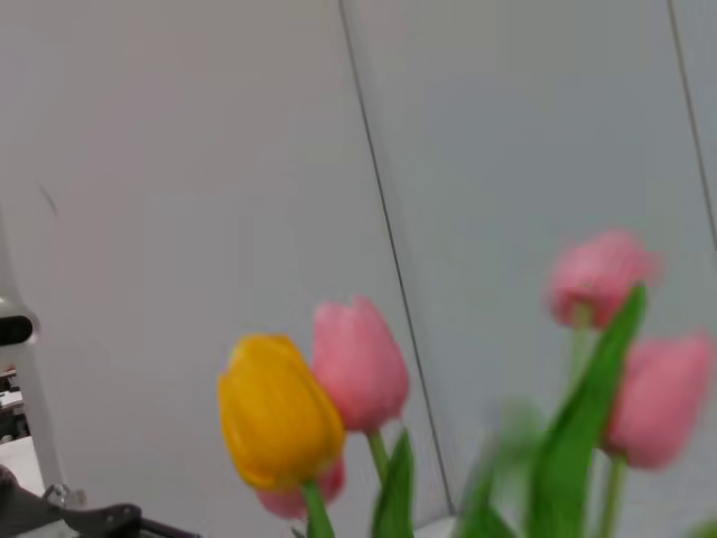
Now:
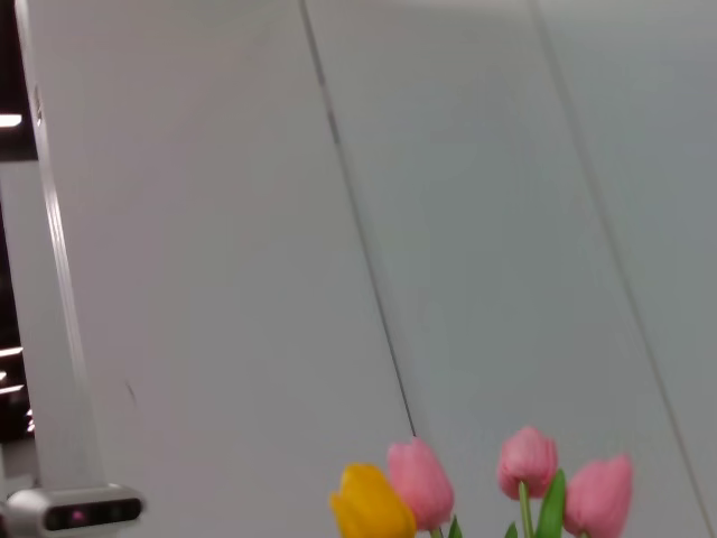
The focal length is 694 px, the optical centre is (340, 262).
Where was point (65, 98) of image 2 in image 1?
out of view
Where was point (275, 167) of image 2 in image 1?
out of view
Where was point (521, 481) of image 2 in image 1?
moved
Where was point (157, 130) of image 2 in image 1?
out of view
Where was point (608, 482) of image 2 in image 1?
[669, 377]
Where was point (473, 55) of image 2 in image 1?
out of view
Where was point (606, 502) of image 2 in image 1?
[662, 410]
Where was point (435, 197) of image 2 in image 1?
out of view
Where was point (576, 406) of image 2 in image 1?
[594, 235]
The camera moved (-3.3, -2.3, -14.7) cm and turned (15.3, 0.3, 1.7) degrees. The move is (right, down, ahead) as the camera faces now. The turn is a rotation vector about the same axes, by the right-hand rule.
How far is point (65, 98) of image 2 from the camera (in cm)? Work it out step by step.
Match in image 1: out of view, so can't triangulate
Depth ≈ 79.8 cm
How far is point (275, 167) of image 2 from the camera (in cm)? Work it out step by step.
Match in image 1: out of view, so can't triangulate
Depth ≈ 88.7 cm
